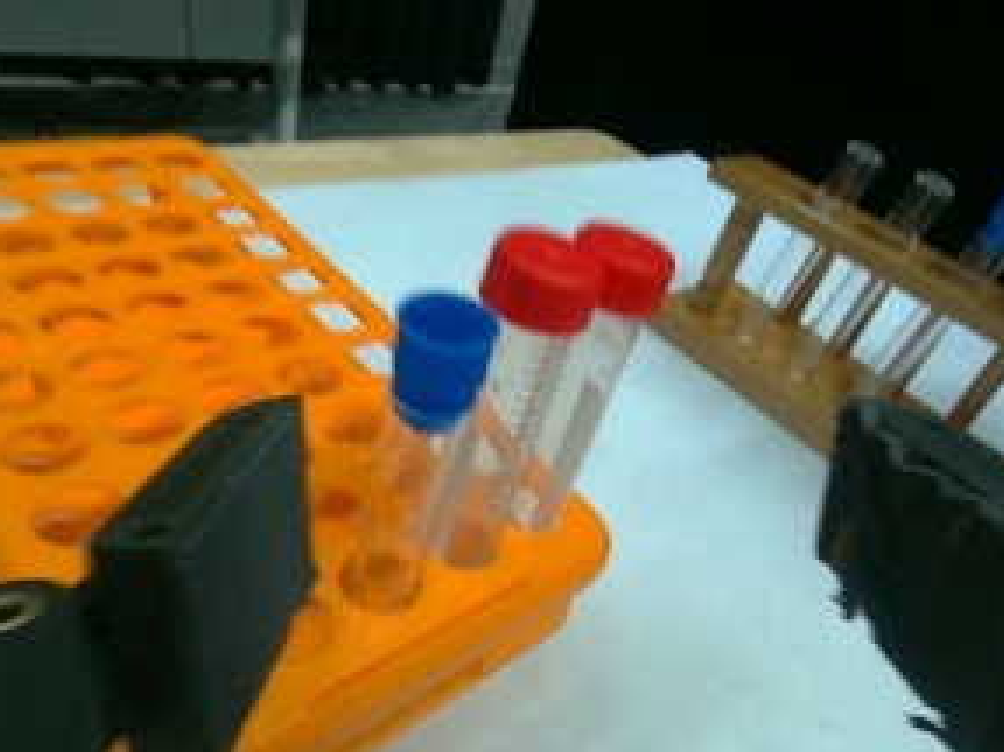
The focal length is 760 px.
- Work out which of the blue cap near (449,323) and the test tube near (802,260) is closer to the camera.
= blue cap
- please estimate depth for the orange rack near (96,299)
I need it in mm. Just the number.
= 213
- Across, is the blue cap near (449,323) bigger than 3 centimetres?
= no
